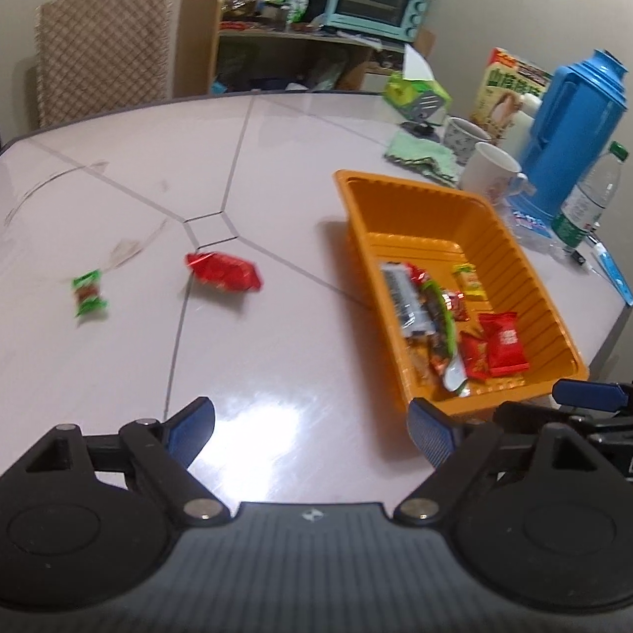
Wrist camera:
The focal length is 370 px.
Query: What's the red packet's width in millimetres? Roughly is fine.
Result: around 31 mm
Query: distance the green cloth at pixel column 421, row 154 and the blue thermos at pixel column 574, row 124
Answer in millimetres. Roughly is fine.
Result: around 281 mm
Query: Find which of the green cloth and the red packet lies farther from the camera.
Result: the green cloth
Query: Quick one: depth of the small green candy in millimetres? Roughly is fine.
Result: around 280 mm
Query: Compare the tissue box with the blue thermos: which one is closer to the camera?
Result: the blue thermos
